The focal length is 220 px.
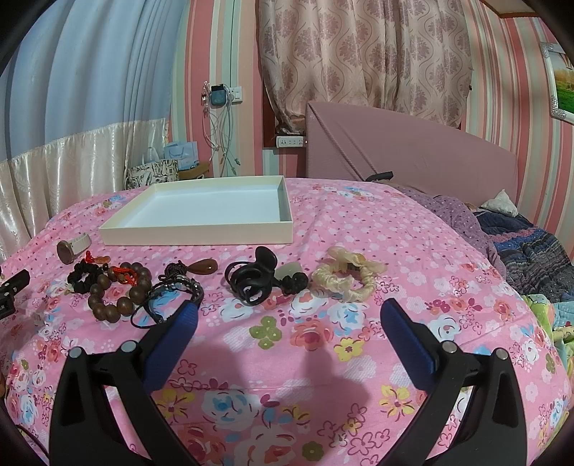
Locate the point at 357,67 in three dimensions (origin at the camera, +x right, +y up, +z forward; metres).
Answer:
(0.376, 0.908, 0.899)

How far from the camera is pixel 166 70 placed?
0.838m

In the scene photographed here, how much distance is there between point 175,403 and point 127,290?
0.157 metres

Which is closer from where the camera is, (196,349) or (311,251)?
(196,349)

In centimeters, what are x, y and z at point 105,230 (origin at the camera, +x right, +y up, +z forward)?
(-30.5, 0.8, 27.8)

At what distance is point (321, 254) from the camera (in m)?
0.285

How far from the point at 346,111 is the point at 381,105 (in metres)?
0.248

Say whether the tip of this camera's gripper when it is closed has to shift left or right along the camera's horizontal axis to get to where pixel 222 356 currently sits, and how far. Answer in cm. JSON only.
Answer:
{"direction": "left", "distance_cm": 5.3}

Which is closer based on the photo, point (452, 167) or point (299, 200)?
point (299, 200)

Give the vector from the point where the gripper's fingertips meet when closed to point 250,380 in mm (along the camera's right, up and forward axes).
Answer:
(-28, -71, 7)

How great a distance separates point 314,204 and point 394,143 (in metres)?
0.952

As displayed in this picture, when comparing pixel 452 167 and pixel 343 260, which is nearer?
pixel 343 260

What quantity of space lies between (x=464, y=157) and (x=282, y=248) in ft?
5.077

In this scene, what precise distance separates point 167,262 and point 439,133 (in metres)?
1.523

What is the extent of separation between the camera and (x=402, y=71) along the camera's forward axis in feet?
2.882

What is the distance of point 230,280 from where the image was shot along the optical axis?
0.708 feet

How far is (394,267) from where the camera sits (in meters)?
0.257

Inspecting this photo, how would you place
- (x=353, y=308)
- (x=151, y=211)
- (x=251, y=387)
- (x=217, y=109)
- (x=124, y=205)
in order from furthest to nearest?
(x=217, y=109)
(x=124, y=205)
(x=151, y=211)
(x=353, y=308)
(x=251, y=387)

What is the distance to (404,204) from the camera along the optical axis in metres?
0.454

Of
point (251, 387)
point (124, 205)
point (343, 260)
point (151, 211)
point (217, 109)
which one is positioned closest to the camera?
point (251, 387)

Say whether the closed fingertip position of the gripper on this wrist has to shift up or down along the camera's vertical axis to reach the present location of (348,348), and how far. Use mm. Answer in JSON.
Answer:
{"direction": "down", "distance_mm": 57}

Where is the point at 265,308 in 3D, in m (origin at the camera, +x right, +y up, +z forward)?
(-0.021, -0.070, 0.203)

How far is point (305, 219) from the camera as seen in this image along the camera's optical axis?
0.371 m

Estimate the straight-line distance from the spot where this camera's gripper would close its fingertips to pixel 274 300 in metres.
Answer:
0.090

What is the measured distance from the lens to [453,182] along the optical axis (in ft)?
3.709

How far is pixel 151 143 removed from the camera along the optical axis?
104.7 cm

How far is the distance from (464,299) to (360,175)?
3.314 ft
